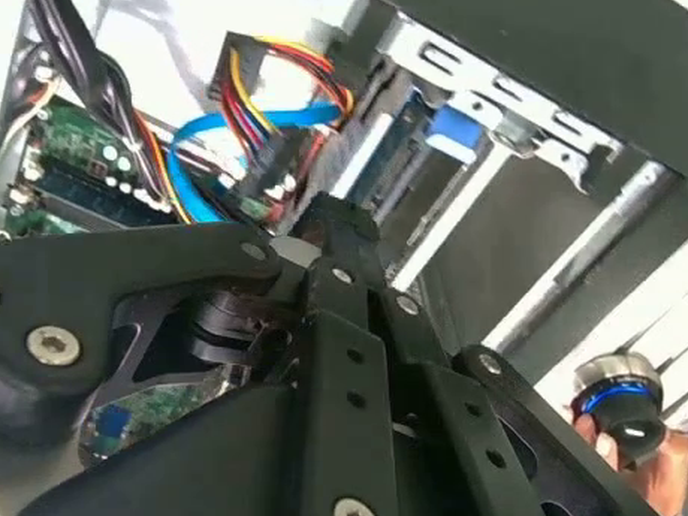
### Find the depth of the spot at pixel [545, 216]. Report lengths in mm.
Roughly 260 mm

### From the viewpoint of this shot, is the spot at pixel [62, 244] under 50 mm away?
No

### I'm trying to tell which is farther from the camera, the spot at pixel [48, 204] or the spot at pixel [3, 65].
The spot at pixel [48, 204]

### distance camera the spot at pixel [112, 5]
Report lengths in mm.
Roughly 318 mm

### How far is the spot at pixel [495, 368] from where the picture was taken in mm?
Roughly 120 mm

